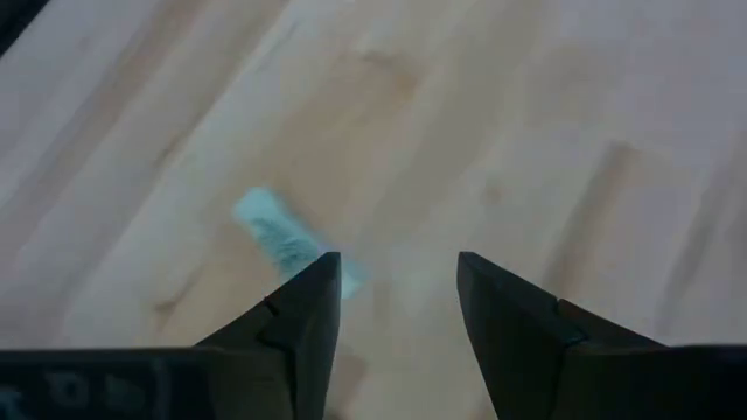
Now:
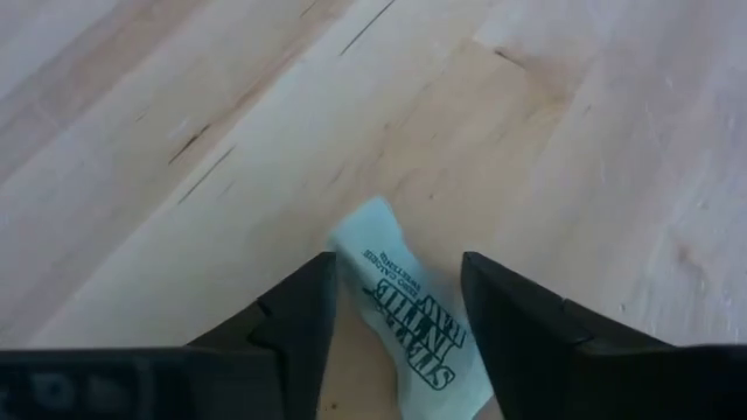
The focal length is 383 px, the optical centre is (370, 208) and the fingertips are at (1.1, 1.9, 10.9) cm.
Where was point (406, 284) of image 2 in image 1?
[283, 234]
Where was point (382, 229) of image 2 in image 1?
[264, 207]
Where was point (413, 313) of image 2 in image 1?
[287, 249]
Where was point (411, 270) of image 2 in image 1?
[289, 224]
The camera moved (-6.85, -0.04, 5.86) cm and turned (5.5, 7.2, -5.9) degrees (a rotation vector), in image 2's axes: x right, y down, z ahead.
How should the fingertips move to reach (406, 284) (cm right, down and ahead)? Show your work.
In image 1: (283, 234)
Lens distortion: small
With the camera's turn undone = (283, 234) rotated by (-5.5, -7.2, 5.9) degrees = (225, 261)
Disparity in x = 225 - 406 = -181 px
Pixels from centre = 225 - 370 = -145 px
Depth = (focal length * move right - pixels from centre * move ahead) / disparity = (383 * (-6.85) - (-145) * 5.86) / (-181) = (-2623.55 - (-849.7)) / (-181) = -1773.85 / (-181) = 9.8 cm
Right of the camera = (x - centre x) * depth / focal length = (406 - 370) * 9.8 / 383 = 0.9 cm
Down from the camera = (y - centre y) * depth / focal length = (284 - 208) * 9.8 / 383 = 1.9 cm
From the fingertips = (right, down, depth) - fingertips = (0.9, 1.9, 9.8) - (1.1, 1.9, 10.9) = (-0.2, 0.0, -1.1) cm
Would closing now pinch that exact spot? yes
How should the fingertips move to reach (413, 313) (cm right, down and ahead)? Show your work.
In image 1: (287, 249)
Lens distortion: small
With the camera's turn undone = (287, 249) rotated by (-5.5, -7.2, 5.9) degrees = (227, 277)
Disparity in x = 227 - 413 = -186 px
Pixels from centre = 227 - 370 = -143 px
Depth = (focal length * move right - pixels from centre * move ahead) / disparity = (383 * (-6.85) - (-143) * 5.86) / (-186) = (-2623.55 - (-837.98)) / (-186) = -1785.57 / (-186) = 9.6 cm
Right of the camera = (x - centre x) * depth / focal length = (413 - 370) * 9.6 / 383 = 1.1 cm
Down from the camera = (y - centre y) * depth / focal length = (313 - 208) * 9.6 / 383 = 2.6 cm
From the fingertips = (right, down, depth) - fingertips = (1.1, 2.6, 9.6) - (1.1, 1.9, 10.9) = (0.0, 0.7, -1.3) cm
Would closing now pinch that exact spot? yes
